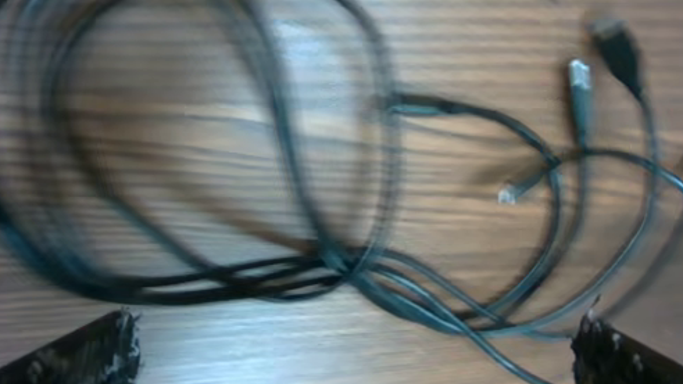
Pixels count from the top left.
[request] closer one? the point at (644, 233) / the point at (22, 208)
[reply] The point at (22, 208).
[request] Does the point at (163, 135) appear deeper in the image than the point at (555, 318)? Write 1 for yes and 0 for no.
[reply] 0
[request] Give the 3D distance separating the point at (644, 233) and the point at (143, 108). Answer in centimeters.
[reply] 29.7 centimeters.
